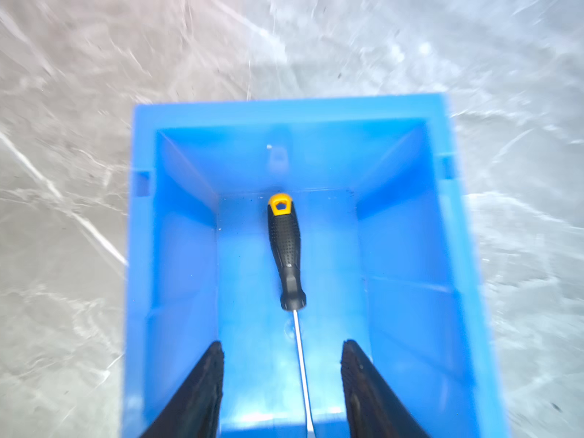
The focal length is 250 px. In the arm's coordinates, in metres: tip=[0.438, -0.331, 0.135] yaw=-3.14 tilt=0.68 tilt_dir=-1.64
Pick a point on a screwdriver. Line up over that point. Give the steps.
Screwdriver: pixel (286, 254)
Where the gripper would land: (277, 310)
Error right in the image ≈ 0.006 m
Error up in the image ≈ 0.042 m
Image right, in the arm's axes = (cos(yaw), sin(yaw)) = (cos(-3.14), sin(-3.14)) = (-1.000, -0.002)
Image up, in the arm's axes = (-sin(yaw), cos(yaw)) = (0.002, -1.000)
Move = error right · image right + error up · image up = 0.006 · (-1.000, -0.002) + 0.042 · (0.002, -1.000) = (-0.006, -0.042) m
Target = tip + move = (0.438, -0.331) + (-0.006, -0.042) = (0.432, -0.373) m
Distance to move = √((-0.006)² + (-0.042)²) = 0.042 m
Already lined up (within 0.02 m)? 0.042 ≥ 0.02, so no
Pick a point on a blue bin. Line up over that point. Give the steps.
Blue bin: pixel (284, 108)
Where the gripper would land: (277, 310)
Error right in the image ≈ 0.000 m
Error up in the image ≈ 0.102 m
Image right, in the arm's axes = (cos(yaw), sin(yaw)) = (cos(-3.14), sin(-3.14)) = (-1.000, -0.002)
Image up, in the arm's axes = (-sin(yaw), cos(yaw)) = (0.002, -1.000)
Move = error right · image right + error up · image up = 0.000 · (-1.000, -0.002) + 0.102 · (0.002, -1.000) = (0.000, -0.102) m
Target = tip + move = (0.438, -0.331) + (0.000, -0.102) = (0.438, -0.433) m
Distance to move = √(0.000² + (-0.102)²) = 0.102 m
Already lined up (within 0.02 m)? 0.102 ≥ 0.02, so no
